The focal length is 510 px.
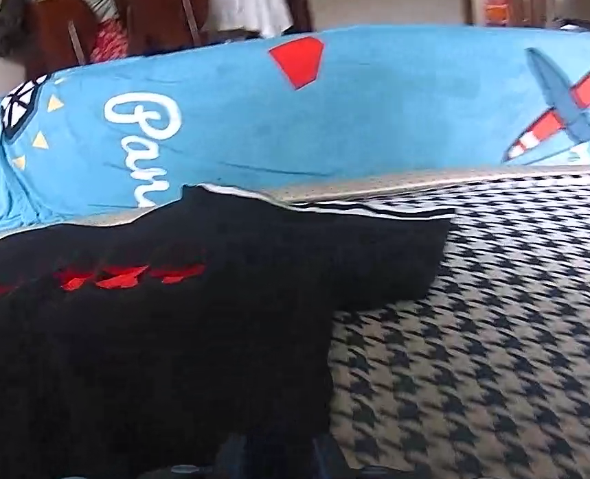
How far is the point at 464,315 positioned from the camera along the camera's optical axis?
33.1 centimetres

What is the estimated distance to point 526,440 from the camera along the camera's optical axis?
0.227 m

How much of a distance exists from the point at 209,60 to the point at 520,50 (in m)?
0.356

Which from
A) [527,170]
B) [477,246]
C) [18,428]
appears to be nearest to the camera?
[18,428]

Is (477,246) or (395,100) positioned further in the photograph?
(395,100)

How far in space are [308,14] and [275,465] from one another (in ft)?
8.024

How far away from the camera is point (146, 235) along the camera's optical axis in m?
0.460

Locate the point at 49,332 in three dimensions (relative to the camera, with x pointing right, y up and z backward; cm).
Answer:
(-18.1, -6.3, -34.1)

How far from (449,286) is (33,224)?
46.8 centimetres

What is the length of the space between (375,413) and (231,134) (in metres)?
0.367

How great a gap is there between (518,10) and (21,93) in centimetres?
464.4

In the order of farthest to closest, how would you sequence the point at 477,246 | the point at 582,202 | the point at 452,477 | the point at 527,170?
1. the point at 527,170
2. the point at 582,202
3. the point at 477,246
4. the point at 452,477

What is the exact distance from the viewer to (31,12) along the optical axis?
159.7 centimetres

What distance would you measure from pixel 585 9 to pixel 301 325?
2453 mm

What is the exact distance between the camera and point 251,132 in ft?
1.790

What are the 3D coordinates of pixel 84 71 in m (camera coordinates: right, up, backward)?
(-0.247, 0.211, -0.556)

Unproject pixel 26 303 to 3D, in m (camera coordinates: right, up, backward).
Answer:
(-0.219, -0.046, -0.376)

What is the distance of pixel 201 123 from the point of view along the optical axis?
544 millimetres

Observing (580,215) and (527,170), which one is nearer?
(580,215)

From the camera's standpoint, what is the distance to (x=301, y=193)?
528 mm

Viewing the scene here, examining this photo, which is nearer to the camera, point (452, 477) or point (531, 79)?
point (452, 477)

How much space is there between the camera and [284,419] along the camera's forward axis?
246 mm

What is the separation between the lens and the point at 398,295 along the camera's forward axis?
1.150 feet
